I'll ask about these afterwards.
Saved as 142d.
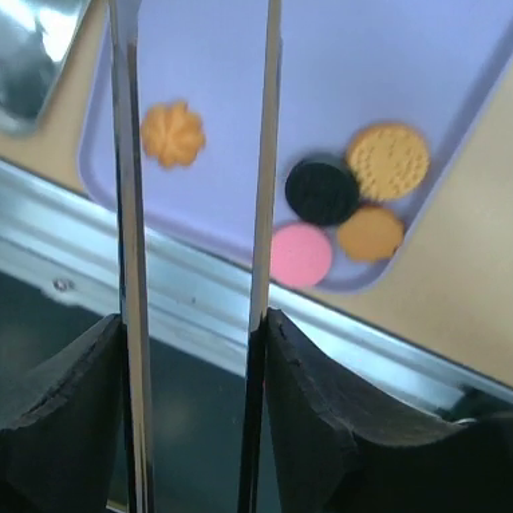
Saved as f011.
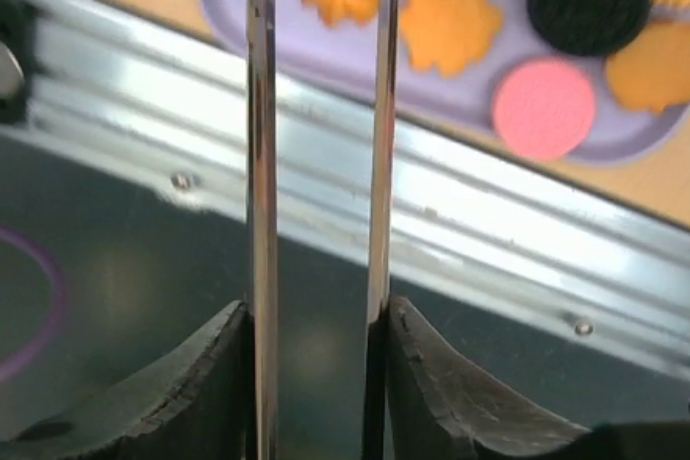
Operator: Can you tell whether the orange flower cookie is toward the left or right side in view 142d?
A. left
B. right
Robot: A. left
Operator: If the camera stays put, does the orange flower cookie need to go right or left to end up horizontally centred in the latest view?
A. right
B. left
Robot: B. left
